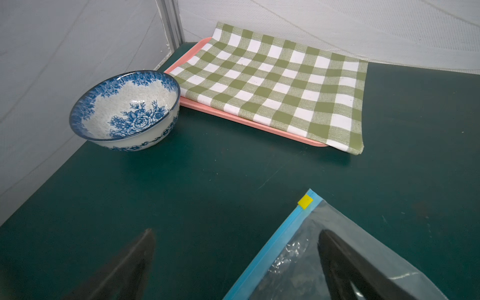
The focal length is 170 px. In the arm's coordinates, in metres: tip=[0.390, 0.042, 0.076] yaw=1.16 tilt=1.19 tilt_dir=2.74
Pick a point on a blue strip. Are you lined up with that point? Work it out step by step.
Blue strip: pixel (245, 284)
Where the gripper would land if it went straight down: (238, 261)
Error right in the picture: about 0.006 m
Error up in the picture: about -0.016 m
Picture right, in the arm's axes = (cos(yaw), sin(yaw)) = (cos(1.16), sin(1.16)) = (0.399, 0.917)
Picture up, in the arm's axes = (-sin(yaw), cos(yaw)) = (-0.917, 0.399)
Move = error right * picture right + error up * picture up = 0.006 * (0.399, 0.917) + (-0.016) * (-0.917, 0.399) = (0.017, -0.001) m
New position = tip + move = (0.390, 0.042) + (0.017, -0.001) = (0.407, 0.041) m
Length of the move = sqrt(0.017^2 + (-0.001)^2) = 0.017 m
Lined up (within 0.02 m)? 0.017 < 0.02, so yes
